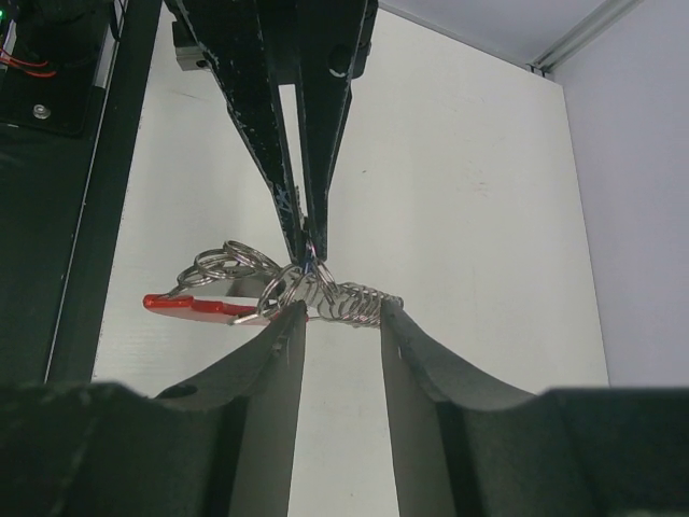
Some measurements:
Quick one: pixel (633, 366) or pixel (156, 125), which is farther out from the camera? -> pixel (633, 366)
I'm trying to figure out if pixel (544, 18) or pixel (229, 147) is closer to the camera. Which? -> pixel (229, 147)
Which is further into the scene, pixel (303, 16) or pixel (104, 150)? -> pixel (104, 150)
